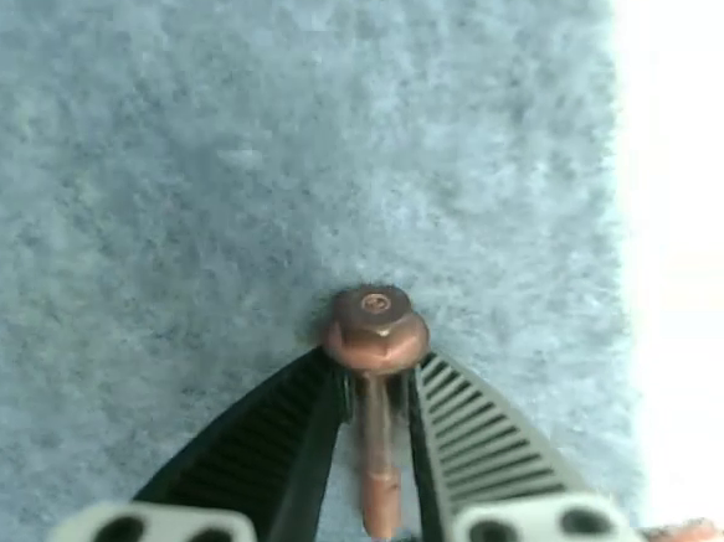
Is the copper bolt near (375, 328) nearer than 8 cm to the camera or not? no
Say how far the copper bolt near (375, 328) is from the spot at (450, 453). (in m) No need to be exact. 0.03 m
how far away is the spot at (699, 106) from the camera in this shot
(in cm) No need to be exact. 9 cm
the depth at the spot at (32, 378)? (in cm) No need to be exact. 14 cm
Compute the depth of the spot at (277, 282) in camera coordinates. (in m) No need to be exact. 0.12 m
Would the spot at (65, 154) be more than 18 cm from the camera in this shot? no
